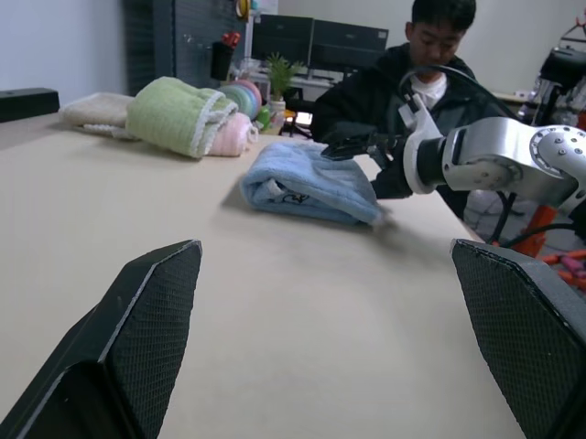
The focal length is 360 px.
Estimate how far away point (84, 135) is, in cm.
56.3
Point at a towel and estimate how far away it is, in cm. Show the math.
Location: (291, 180)
Edge pixels: (249, 171), (373, 190)
Size in pixels = √((373 − 249)² + (190 − 171)²) = 125 px
Real size ≈ 13.7 cm
Depth = focal length × real size / size in pixels = 360 × 13.7 / 125 = 39.5 cm
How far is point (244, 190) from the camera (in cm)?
38.6
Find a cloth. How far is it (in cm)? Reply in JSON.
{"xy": [239, 132], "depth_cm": 57.0}
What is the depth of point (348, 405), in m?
0.184
